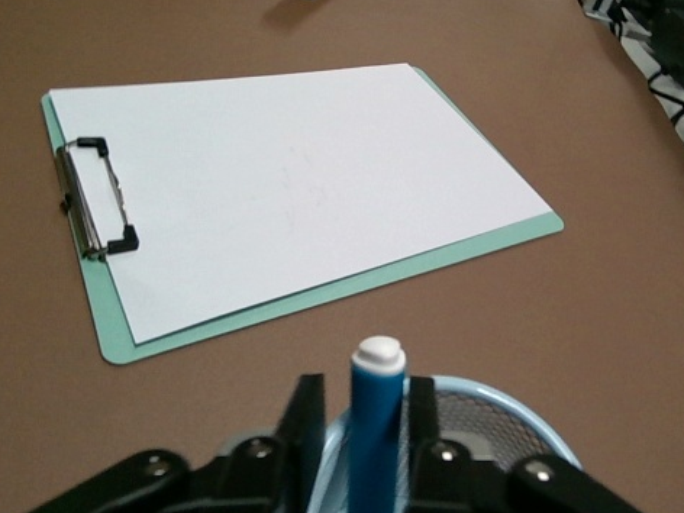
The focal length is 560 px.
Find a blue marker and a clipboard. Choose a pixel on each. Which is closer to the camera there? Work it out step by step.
Blue marker: pixel (377, 381), depth ≈ 14.3 cm
Clipboard: pixel (119, 348), depth ≈ 26.2 cm
Comparison: 14.3 < 26.2
Answer: blue marker
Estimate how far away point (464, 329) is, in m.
0.323
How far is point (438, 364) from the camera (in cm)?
30.1
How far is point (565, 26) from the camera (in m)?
0.717
